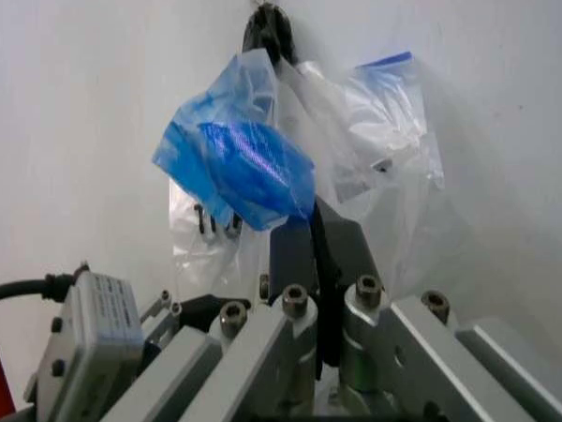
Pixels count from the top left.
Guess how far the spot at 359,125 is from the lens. 29.9 cm
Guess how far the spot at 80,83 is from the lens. 47.6 cm
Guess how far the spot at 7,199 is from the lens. 58.9 cm
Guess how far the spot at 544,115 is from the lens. 28.5 cm
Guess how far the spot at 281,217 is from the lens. 12.2 cm
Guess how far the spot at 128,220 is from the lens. 48.6 cm
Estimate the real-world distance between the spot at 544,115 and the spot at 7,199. 85.0 cm
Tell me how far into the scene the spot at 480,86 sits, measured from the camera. 29.8 cm
